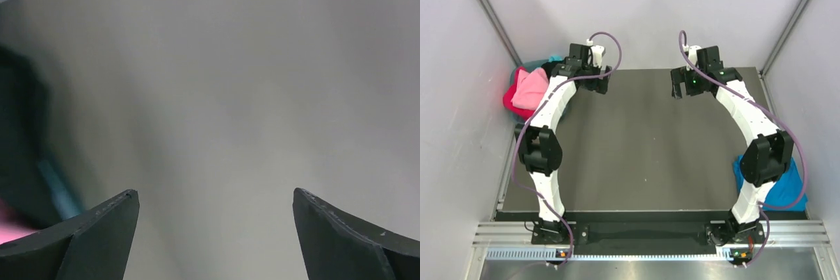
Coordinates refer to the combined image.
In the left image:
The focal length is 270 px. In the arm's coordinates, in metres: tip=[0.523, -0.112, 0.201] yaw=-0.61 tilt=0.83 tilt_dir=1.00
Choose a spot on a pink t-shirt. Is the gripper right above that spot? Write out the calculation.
Pink t-shirt: pixel (1, 229)
Going straight down, the gripper lands at: (224, 171)
Gap right in the image ~ -0.235 m
Gap up in the image ~ -0.057 m
Image right, in the arm's axes = (cos(yaw), sin(yaw)) = (cos(-0.61), sin(-0.61)) = (0.820, -0.573)
Image up, in the arm's axes = (-sin(yaw), cos(yaw)) = (0.573, 0.820)
Move = gap right * image right + gap up * image up = -0.235 * (0.820, -0.573) + (-0.057) * (0.573, 0.820) = (-0.225, 0.088) m
Target = tip + move = (0.523, -0.112) + (-0.225, 0.088) = (0.298, -0.024) m
Distance to move = sqrt((-0.225)**2 + 0.088**2) = 0.242 m
Lined up (within 0.02 m)? 0.242 >= 0.02, so no
